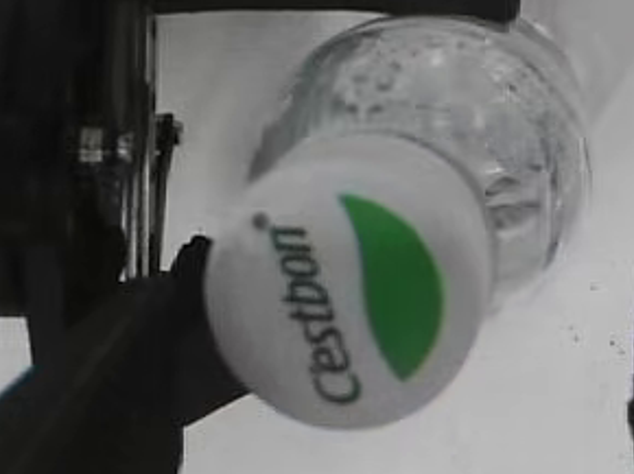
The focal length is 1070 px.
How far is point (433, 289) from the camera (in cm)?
11.5
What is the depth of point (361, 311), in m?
0.114
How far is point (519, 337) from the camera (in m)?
0.296
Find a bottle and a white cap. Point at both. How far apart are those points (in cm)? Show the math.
Bottle: at (418, 188), depth ≈ 11.6 cm
White cap: at (350, 269), depth ≈ 11.3 cm
Difference across the image ≈ 1.1 cm
Depth difference = 11.6 − 11.3 = 0.3 cm
Straight-line distance = √(difference across the image² + depth difference²) = √(1.1² + 0.3²) = 1.1 cm
